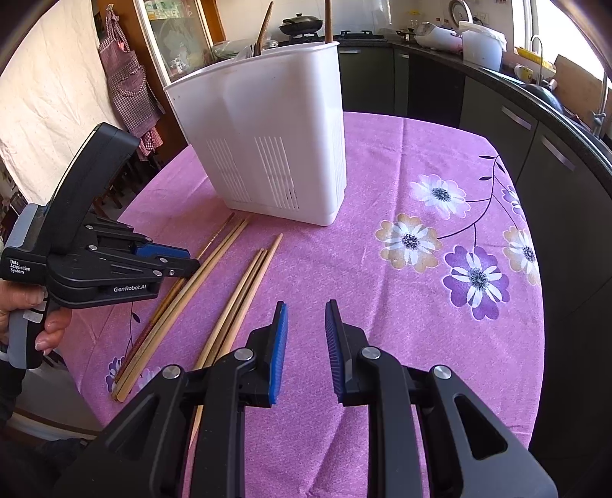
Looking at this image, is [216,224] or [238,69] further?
[216,224]

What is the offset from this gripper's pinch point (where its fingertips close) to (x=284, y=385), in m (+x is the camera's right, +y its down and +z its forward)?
(-0.014, 0.055, 0.016)

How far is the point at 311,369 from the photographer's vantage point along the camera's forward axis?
0.490ft

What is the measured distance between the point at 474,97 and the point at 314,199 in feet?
2.783

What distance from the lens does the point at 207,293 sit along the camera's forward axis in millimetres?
200

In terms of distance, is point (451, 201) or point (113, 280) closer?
point (113, 280)

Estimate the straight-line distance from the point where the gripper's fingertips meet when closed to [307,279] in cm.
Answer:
6.6

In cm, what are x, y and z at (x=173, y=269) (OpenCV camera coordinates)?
(-10.9, 1.4, 17.5)

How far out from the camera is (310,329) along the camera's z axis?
0.167 m

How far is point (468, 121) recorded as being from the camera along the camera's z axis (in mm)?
629

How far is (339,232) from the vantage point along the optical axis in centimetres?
21.7

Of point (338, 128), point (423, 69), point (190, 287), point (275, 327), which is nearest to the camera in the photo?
point (275, 327)

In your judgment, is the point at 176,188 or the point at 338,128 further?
the point at 176,188

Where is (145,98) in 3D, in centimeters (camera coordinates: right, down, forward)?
(-84.7, -82.4, 84.2)

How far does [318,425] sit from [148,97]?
146.2 cm

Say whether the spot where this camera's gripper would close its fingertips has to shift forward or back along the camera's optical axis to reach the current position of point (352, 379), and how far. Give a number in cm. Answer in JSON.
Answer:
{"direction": "back", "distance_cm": 5.9}

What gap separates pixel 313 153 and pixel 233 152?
2.82 inches

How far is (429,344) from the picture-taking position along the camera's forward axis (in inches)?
5.64

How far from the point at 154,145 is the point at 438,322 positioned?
5.048 ft

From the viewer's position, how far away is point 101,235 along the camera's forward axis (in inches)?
5.66

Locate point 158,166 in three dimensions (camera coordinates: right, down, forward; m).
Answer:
(-1.367, -0.815, 1.807)

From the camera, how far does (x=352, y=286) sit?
182 mm

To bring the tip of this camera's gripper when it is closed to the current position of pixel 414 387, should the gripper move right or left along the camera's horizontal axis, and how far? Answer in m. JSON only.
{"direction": "right", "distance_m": 0.036}

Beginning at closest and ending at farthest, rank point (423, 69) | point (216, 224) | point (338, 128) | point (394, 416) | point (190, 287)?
1. point (394, 416)
2. point (338, 128)
3. point (190, 287)
4. point (216, 224)
5. point (423, 69)

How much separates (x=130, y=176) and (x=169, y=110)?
101.1cm

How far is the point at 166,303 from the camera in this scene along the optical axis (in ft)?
0.648

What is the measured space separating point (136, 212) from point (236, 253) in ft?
0.777
